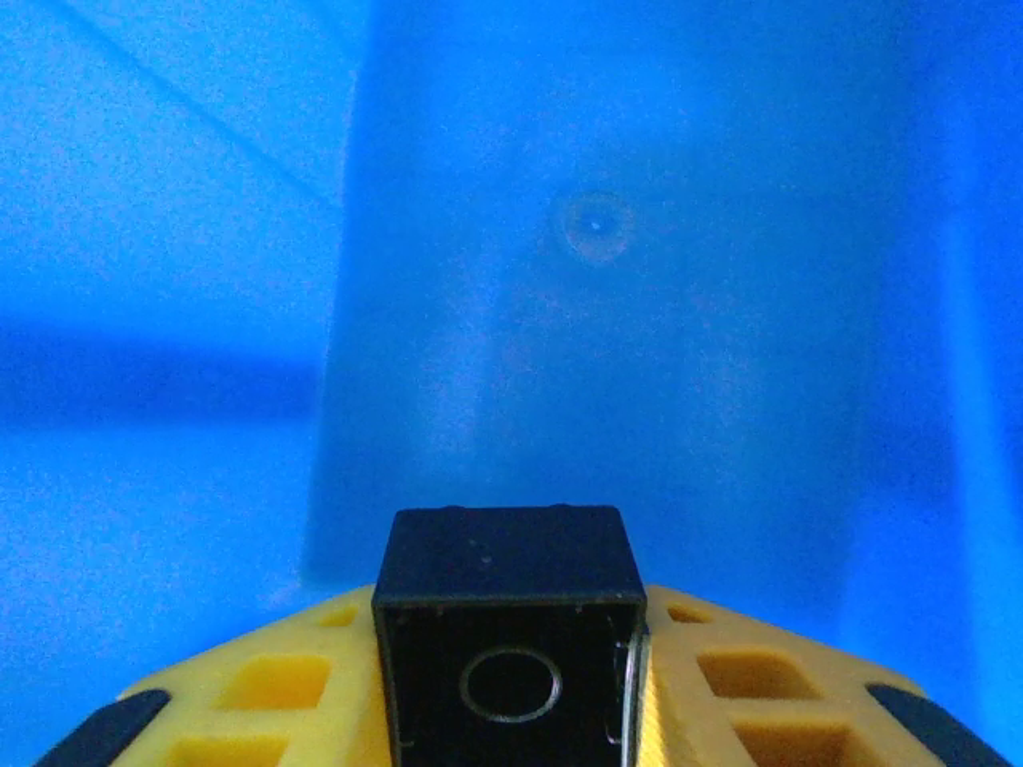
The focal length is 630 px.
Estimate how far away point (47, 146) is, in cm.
8.2
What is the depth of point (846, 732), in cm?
5.7
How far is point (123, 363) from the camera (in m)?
0.10
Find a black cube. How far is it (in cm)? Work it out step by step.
Pixel: (509, 611)
Endpoints: (378, 635), (644, 635)
Size in the image = 644 - 378 = 266 px
Physical size ~ 3.1 cm
Depth = focal length * physical size / size in the image = 630 * 3.1 / 266 = 7.3 cm
